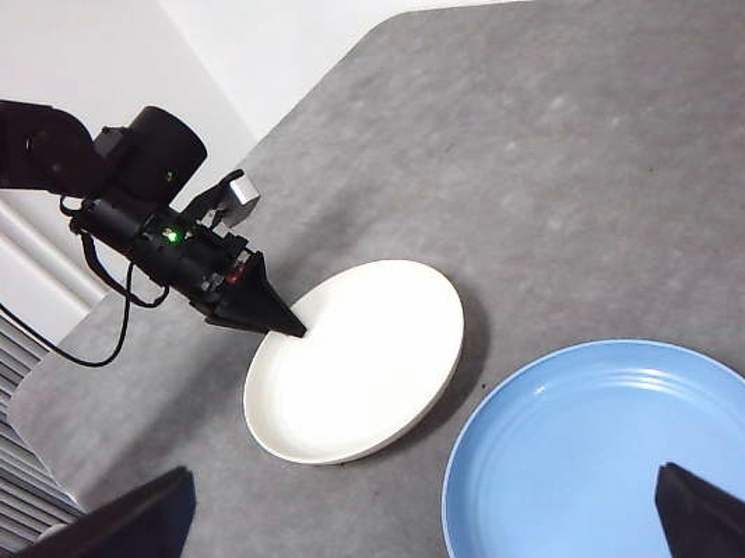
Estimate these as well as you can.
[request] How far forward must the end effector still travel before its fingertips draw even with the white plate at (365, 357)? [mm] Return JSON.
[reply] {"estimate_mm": 375}
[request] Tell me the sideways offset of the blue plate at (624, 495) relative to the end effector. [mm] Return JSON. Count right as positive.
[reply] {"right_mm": 116}
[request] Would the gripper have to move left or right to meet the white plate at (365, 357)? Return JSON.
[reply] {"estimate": "left"}
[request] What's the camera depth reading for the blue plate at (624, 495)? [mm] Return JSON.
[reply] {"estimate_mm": 371}
